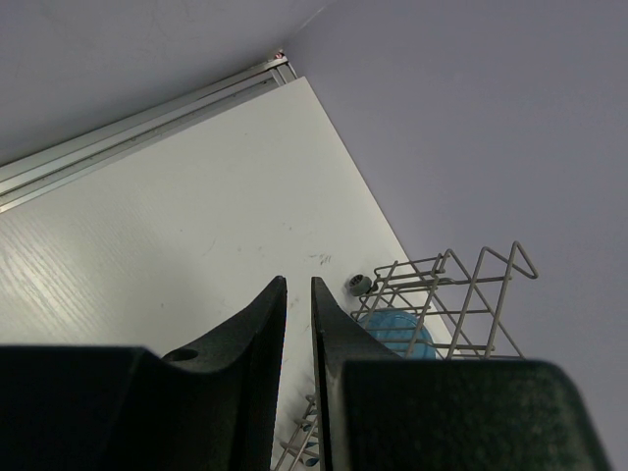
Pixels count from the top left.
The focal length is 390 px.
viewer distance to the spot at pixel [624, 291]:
0.51 m
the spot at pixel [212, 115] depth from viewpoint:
0.51 m
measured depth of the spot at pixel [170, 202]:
0.43 m
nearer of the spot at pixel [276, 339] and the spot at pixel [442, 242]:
the spot at pixel [276, 339]
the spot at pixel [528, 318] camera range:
0.62 m
